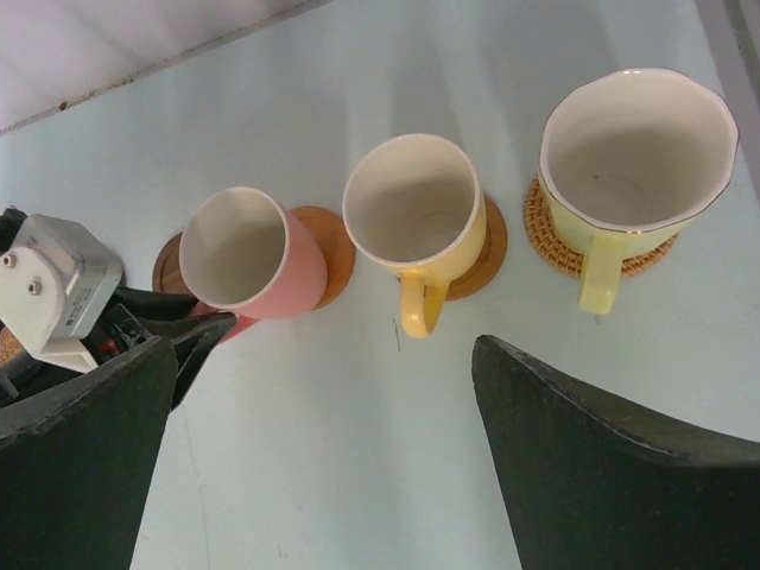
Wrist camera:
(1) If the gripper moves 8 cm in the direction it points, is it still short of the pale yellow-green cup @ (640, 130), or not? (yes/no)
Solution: yes
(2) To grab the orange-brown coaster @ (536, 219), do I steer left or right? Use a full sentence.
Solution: Relative to my fingers, the orange-brown coaster @ (536, 219) is on my right.
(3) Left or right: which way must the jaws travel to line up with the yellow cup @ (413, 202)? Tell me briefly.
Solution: Measured against the claw, the yellow cup @ (413, 202) lies right.
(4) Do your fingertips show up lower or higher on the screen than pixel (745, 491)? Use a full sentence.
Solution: The fingertips are higher in the image.
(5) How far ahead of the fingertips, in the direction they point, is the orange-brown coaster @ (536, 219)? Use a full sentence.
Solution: Along where the gripper points, the separation between its tips and the orange-brown coaster @ (536, 219) is 18.6 cm.
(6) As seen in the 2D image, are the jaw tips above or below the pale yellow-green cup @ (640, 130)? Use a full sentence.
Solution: In the 2D image, the jaw tips are below the pale yellow-green cup @ (640, 130).
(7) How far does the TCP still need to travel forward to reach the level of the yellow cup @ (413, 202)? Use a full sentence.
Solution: The forward distance from the fingertips along the tool axis to the yellow cup @ (413, 202) is 18.8 cm.
